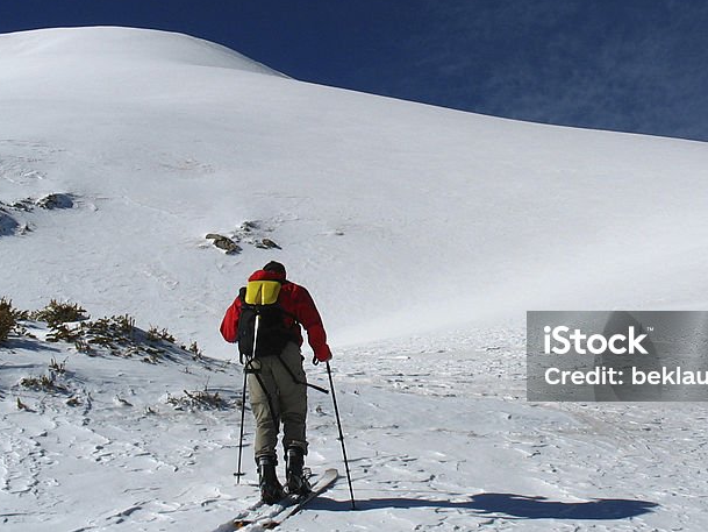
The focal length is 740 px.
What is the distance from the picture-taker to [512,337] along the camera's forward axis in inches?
624

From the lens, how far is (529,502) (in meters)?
5.67

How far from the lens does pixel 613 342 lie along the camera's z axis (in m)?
13.7

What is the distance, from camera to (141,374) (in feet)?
29.4

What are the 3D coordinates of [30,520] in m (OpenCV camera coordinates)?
(-2.05, 1.61, 5.08)

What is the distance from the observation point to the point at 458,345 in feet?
50.8

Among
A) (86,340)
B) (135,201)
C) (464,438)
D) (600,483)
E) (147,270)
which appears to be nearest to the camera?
(600,483)

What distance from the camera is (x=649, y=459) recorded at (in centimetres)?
698

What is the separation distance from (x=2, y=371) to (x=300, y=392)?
3.83 meters

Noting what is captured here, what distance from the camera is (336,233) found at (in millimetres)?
26896

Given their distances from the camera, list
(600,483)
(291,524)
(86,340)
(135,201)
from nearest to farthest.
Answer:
1. (291,524)
2. (600,483)
3. (86,340)
4. (135,201)

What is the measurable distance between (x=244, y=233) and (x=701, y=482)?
2107cm

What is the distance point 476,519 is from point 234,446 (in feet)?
8.88

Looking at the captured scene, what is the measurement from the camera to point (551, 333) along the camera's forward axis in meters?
15.3

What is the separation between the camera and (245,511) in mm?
5310

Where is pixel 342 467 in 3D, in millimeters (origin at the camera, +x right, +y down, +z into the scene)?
(-86, 1749, 6706)

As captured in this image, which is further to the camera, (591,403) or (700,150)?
(700,150)

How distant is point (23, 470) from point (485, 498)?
349cm

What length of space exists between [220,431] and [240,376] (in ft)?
8.72

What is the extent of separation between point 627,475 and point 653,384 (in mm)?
5399

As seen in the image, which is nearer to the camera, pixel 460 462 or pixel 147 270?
pixel 460 462

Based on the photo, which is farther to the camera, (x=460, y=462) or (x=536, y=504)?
(x=460, y=462)

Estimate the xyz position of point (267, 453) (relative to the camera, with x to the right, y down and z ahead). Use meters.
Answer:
(-0.62, 1.36, 5.66)
